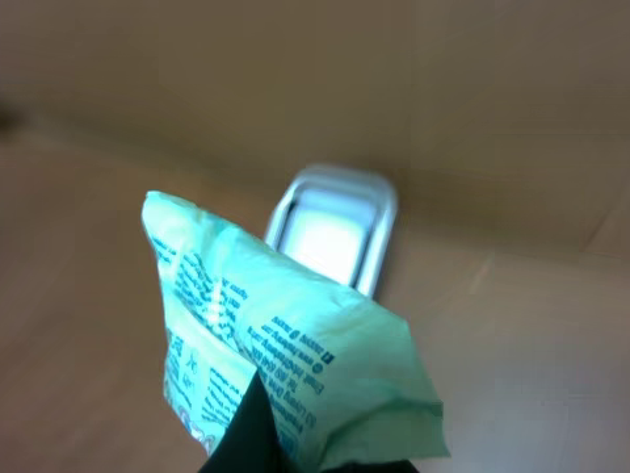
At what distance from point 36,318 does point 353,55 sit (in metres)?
0.402

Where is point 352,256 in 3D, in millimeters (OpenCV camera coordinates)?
(27, 15, 307)

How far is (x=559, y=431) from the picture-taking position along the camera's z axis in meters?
0.289

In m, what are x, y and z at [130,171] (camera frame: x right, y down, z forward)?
(-0.219, -0.077, 0.509)

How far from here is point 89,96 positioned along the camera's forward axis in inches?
19.20

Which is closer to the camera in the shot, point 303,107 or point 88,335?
point 303,107

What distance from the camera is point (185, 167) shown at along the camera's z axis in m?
0.492

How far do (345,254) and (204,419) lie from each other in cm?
21.4

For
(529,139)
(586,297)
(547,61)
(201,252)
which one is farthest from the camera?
(586,297)

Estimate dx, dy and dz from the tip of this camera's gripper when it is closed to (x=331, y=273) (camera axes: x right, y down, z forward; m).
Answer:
(0.010, -0.007, 0.215)

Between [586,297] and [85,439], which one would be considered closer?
[586,297]

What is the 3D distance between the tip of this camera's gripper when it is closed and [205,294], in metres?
0.034

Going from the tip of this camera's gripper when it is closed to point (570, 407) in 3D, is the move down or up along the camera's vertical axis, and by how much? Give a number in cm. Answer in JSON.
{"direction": "down", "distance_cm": 8.6}

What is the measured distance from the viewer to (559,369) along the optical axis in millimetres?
307

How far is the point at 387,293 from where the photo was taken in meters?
0.365

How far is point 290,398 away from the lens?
0.075 metres

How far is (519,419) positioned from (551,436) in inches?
0.88

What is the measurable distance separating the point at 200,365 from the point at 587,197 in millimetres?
326

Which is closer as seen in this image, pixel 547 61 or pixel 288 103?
pixel 547 61

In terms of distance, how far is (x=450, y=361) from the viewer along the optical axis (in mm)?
327

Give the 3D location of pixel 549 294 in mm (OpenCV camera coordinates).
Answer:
(186, 46, 334)

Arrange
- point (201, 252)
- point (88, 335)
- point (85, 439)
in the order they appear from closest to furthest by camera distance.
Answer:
point (201, 252), point (85, 439), point (88, 335)

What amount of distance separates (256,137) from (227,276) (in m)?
0.342

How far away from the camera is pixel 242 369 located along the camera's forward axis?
0.091 meters

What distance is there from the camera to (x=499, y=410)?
0.995 feet

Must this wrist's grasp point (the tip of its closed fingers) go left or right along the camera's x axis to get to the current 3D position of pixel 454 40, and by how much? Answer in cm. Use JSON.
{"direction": "right", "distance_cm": 8.1}

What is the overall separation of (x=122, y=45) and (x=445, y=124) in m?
0.288
